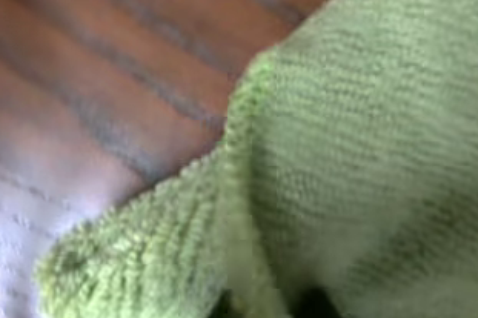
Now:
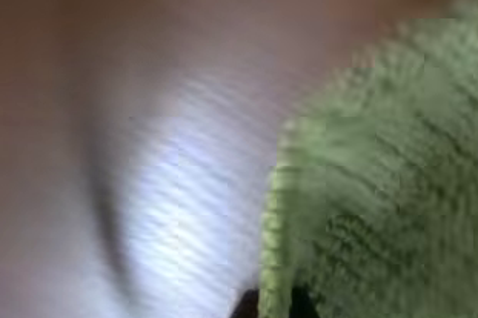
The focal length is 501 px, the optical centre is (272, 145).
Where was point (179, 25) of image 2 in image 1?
out of view
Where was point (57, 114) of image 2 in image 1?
out of view
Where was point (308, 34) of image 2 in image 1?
out of view
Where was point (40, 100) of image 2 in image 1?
out of view
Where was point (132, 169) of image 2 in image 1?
out of view
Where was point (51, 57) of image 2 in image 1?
out of view
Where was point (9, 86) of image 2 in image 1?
out of view
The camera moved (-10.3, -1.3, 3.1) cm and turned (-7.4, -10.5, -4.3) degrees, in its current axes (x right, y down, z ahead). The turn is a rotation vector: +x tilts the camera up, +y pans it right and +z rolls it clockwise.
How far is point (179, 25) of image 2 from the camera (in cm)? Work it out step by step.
Same point in image 1: out of view, so can't triangulate
Depth ≈ 10.6 cm
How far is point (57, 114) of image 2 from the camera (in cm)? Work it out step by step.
Same point in image 1: out of view, so can't triangulate
Depth ≈ 11.7 cm
